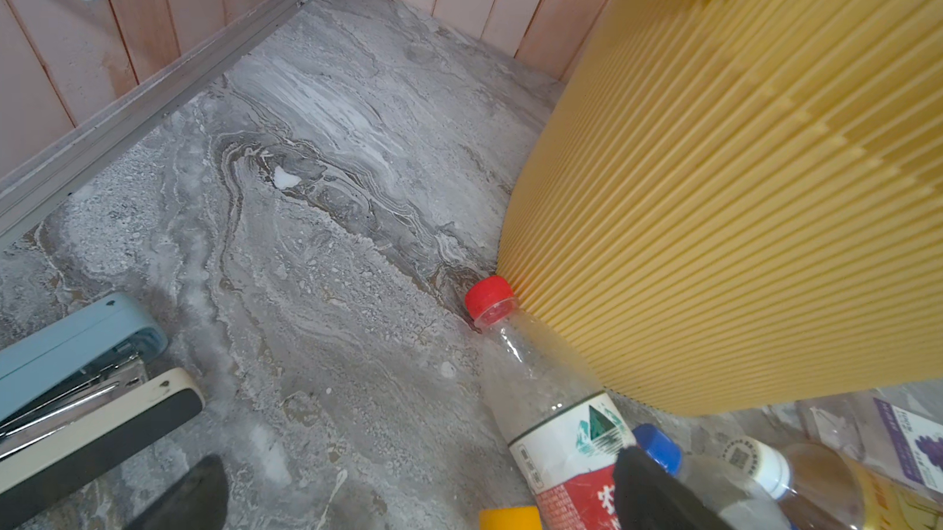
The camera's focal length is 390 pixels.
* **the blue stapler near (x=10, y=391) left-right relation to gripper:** left
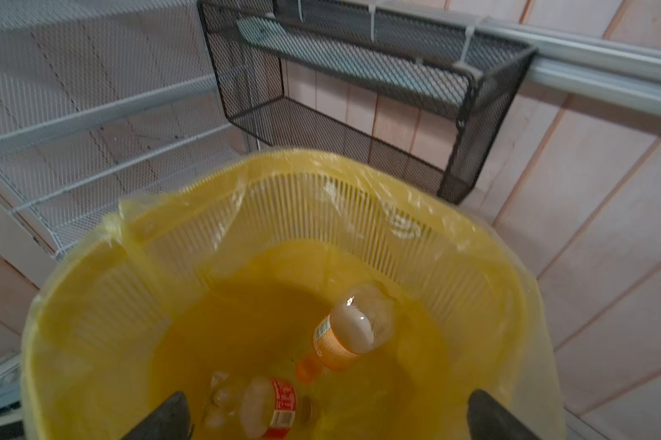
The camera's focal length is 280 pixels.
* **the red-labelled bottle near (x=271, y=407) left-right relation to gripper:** left
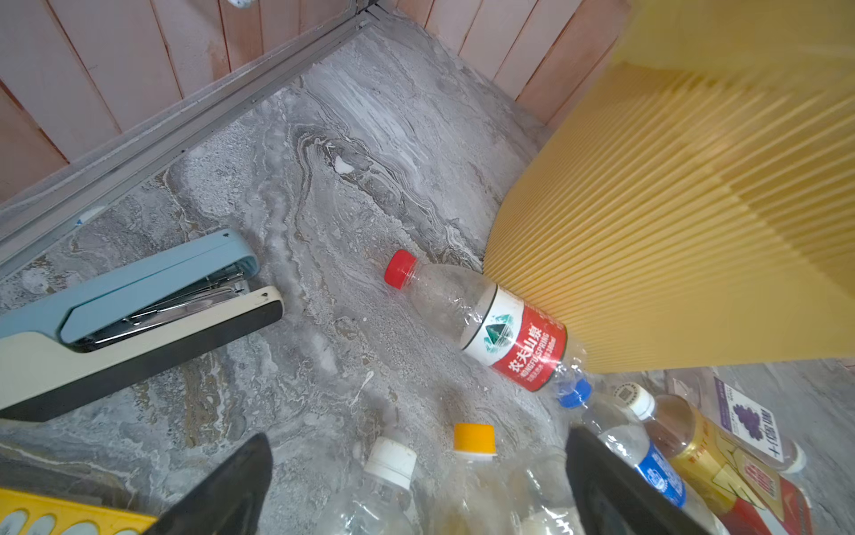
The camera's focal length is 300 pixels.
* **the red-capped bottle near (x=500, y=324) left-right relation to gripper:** right
